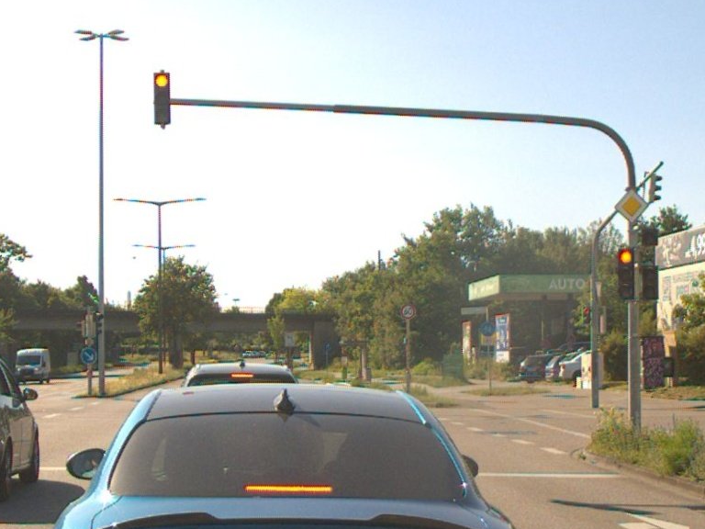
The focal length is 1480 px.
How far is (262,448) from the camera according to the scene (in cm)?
474

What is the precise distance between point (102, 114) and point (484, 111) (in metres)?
38.6

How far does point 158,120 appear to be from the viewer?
2449 centimetres

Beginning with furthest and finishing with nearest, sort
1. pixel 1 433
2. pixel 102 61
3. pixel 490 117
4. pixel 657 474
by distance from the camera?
pixel 102 61 > pixel 490 117 > pixel 657 474 > pixel 1 433

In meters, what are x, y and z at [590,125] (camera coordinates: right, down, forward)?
(3.99, -2.22, 25.32)

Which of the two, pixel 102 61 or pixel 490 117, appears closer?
pixel 490 117

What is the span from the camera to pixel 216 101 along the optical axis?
24761 mm

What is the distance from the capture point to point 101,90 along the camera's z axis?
202 feet

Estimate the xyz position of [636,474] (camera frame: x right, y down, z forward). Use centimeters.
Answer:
(397, 280, 2081)

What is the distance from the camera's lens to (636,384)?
2284 inches

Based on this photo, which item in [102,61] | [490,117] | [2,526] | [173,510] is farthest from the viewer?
[102,61]

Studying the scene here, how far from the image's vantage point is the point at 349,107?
2492 centimetres

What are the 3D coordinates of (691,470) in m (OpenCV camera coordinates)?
(4.43, 2.57, 19.47)

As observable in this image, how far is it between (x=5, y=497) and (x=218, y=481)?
38.6ft

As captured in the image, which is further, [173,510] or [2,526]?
[2,526]

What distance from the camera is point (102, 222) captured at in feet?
201

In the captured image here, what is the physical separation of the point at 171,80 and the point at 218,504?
20129 mm

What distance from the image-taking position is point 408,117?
2488cm

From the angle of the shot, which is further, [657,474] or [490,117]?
[490,117]

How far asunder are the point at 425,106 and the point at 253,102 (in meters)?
2.85

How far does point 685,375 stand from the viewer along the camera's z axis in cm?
5583

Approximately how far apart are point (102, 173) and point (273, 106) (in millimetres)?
37466

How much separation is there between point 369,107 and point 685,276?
44204 mm
